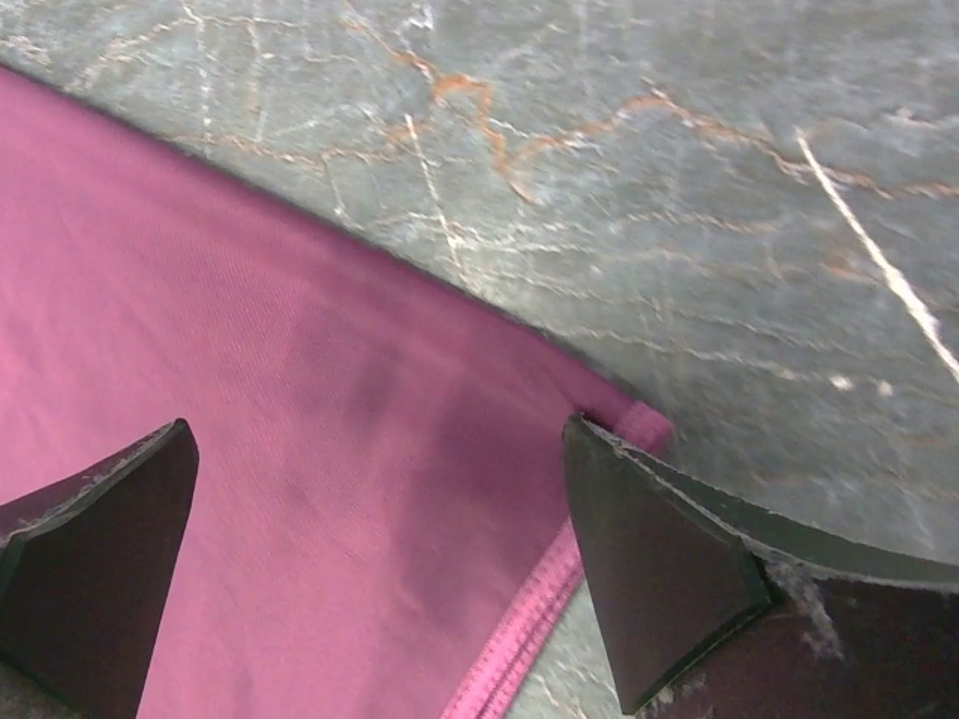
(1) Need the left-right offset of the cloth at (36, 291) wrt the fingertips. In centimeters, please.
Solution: 13.4 centimetres to the left
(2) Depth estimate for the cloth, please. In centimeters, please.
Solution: about 25.2 centimetres
